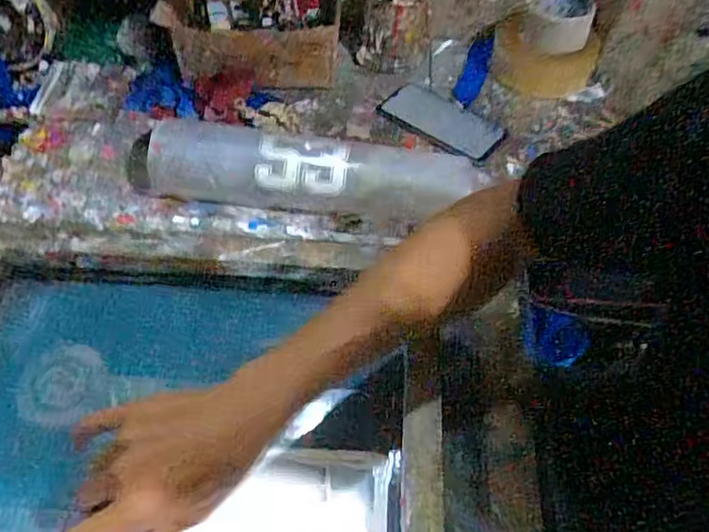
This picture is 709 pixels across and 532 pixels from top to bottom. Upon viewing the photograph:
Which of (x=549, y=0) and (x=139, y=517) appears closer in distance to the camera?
(x=139, y=517)

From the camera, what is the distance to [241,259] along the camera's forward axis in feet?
1.83

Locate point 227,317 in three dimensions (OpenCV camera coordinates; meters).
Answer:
(-0.124, 0.051, 0.563)

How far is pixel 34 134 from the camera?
0.69 m

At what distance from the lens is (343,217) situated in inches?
24.82

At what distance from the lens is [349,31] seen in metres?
0.78

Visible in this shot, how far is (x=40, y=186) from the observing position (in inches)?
25.74

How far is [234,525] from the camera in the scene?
0.45 meters

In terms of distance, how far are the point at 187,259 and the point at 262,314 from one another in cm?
9.0

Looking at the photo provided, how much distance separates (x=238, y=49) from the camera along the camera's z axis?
27.24 inches

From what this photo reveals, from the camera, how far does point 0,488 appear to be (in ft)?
1.50

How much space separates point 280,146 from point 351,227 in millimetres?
115

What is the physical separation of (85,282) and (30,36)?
38.5 centimetres

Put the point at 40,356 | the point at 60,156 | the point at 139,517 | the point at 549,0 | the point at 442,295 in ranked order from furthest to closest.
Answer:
1. the point at 549,0
2. the point at 60,156
3. the point at 40,356
4. the point at 442,295
5. the point at 139,517

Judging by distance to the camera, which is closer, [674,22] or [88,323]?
[88,323]

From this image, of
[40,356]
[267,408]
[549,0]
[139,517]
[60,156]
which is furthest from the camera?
[549,0]

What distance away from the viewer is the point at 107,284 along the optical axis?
22.49 inches

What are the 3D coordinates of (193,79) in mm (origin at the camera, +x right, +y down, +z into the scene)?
(-194, -224, 693)

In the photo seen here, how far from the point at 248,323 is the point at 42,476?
0.21 m

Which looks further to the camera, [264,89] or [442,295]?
[264,89]

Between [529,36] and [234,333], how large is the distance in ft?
1.79

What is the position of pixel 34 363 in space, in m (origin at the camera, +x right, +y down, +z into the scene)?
(-0.285, 0.087, 0.515)

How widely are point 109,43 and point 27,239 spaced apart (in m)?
0.34
